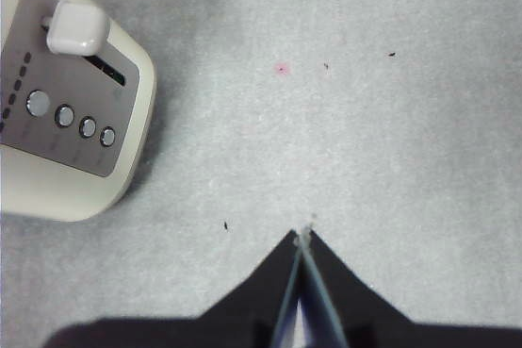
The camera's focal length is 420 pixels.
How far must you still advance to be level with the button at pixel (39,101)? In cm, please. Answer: 10.4 cm
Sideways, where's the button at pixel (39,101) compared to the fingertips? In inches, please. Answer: Left 5.6 in
